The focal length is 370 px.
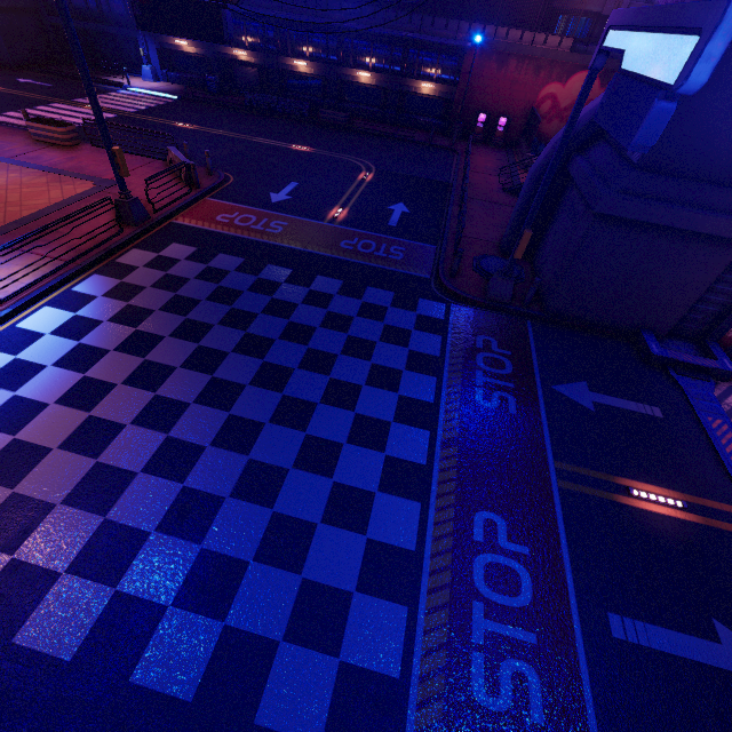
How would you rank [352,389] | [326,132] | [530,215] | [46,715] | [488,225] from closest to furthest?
[46,715], [352,389], [530,215], [488,225], [326,132]

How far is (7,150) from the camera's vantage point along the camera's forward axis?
17.2m

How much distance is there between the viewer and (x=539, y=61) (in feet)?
83.5

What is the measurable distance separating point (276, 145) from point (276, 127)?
14.5 feet

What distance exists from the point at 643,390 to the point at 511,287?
16.0 feet

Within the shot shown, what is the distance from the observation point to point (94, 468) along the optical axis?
7082 mm

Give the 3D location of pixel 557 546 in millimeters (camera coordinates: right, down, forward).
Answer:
(3676, 3457, 7023)

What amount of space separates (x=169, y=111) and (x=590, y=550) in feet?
111

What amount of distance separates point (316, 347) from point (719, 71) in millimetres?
11174

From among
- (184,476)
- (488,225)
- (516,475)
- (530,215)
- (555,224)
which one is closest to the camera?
(184,476)

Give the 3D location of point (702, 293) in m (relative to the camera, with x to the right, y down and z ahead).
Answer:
(9.98, -2.15, 10.84)

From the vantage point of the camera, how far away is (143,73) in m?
30.8

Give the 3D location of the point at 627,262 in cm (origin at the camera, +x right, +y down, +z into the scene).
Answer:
(767, -304, 1074)

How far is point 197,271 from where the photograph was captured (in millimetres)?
12195

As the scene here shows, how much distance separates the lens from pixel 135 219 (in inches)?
527

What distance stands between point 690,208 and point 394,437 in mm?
9591

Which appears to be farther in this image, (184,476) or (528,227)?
(528,227)

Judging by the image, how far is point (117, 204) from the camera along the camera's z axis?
12531 millimetres

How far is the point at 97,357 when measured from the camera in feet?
29.8

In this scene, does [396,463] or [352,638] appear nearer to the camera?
[352,638]

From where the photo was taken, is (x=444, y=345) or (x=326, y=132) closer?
(x=444, y=345)

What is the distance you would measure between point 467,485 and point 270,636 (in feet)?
14.7

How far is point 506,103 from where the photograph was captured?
27375 mm
